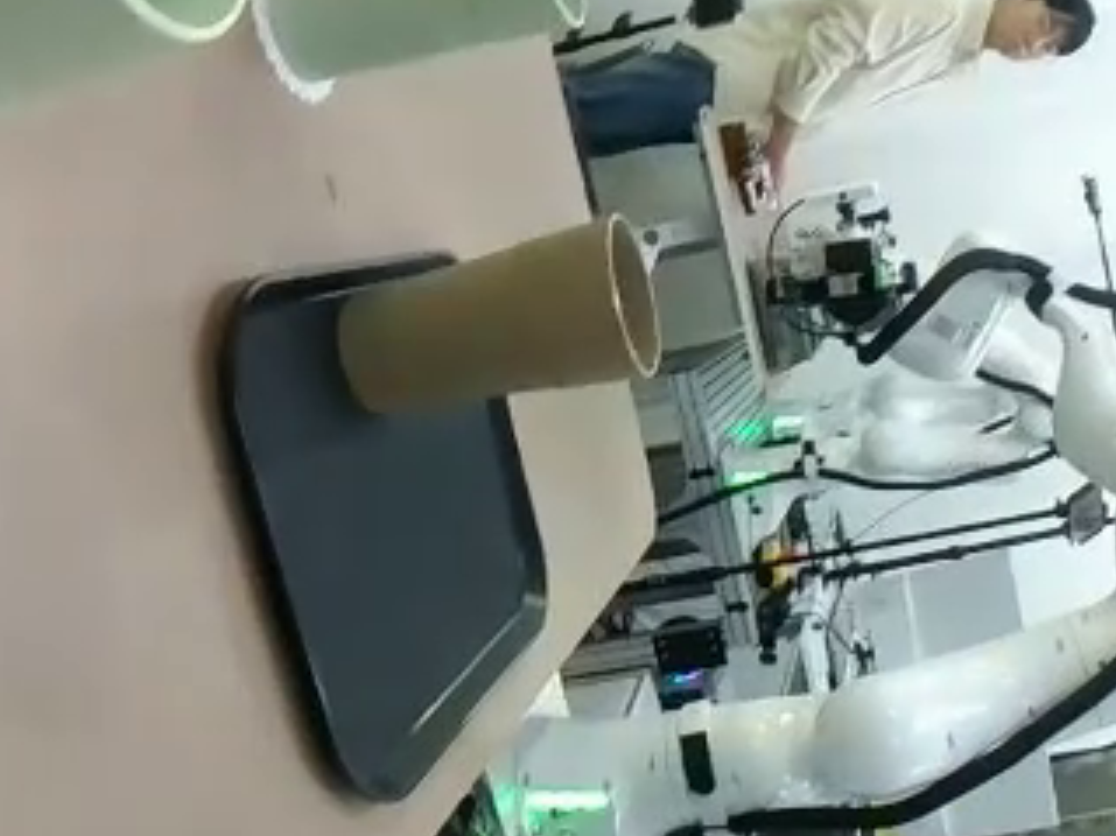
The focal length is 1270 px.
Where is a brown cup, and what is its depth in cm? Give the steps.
Pixel: (561, 306)
Endpoints: (487, 258), (507, 393)
Size in pixels = √((507 − 487)² + (393 − 258)²) = 136 px
Actual size ≈ 6.9 cm
Depth = focal length × actual size / size in pixels = 1270 × 6.9 / 136 = 64.4 cm
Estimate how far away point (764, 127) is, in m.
2.70
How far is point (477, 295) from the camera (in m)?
0.62
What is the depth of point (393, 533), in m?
0.72
